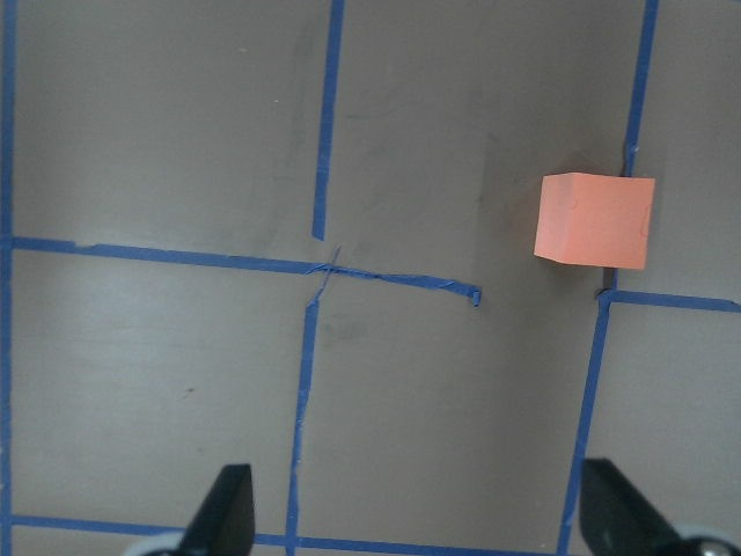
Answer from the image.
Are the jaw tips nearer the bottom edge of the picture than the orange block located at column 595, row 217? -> Yes.
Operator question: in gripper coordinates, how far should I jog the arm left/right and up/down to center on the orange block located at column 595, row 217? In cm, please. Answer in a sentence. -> Aligning the claw with the orange block located at column 595, row 217 in gripper coordinates takes 14.0 centimetres to the right and 7.9 centimetres up.
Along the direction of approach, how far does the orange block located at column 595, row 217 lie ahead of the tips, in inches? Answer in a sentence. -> The approach-axis offset between the TCP and the orange block located at column 595, row 217 is 8.7 inches.
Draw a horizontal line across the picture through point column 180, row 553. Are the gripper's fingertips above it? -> Yes.
